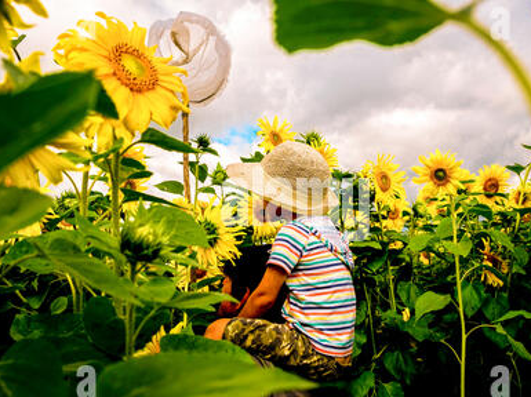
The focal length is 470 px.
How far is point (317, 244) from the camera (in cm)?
113.2
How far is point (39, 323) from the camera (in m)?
0.504
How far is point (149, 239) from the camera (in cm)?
45.4
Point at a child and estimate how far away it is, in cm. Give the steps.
Position in the image: (299, 270)
Edges: (288, 141), (302, 375)
Size in pixels = sqrt((302 - 288)^2 + (375 - 141)^2) = 234 px
Actual size: about 56.1 cm
Depth = focal length * actual size / size in pixels = 470 * 56.1 / 234 = 112.7 cm
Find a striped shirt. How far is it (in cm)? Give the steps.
Position in the image: (317, 283)
Edges: (301, 218), (335, 356)
Size in pixels = sqrt((335 - 301)^2 + (356 - 218)^2) = 142 px
Actual size: about 33.9 cm
Depth = focal length * actual size / size in pixels = 470 * 33.9 / 142 = 112.2 cm
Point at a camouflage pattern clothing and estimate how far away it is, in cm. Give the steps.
Position in the image: (283, 348)
Edges: (226, 324), (341, 374)
Size in pixels = sqrt((341 - 226)^2 + (374 - 324)^2) = 125 px
Actual size: about 28.1 cm
Depth = focal length * actual size / size in pixels = 470 * 28.1 / 125 = 105.7 cm
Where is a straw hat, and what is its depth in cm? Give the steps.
Position in the image: (288, 178)
Edges: (228, 166), (335, 196)
Size in pixels = sqrt((335 - 228)^2 + (196 - 166)^2) = 111 px
Actual size: about 30.8 cm
Depth = focal length * actual size / size in pixels = 470 * 30.8 / 111 = 130.4 cm
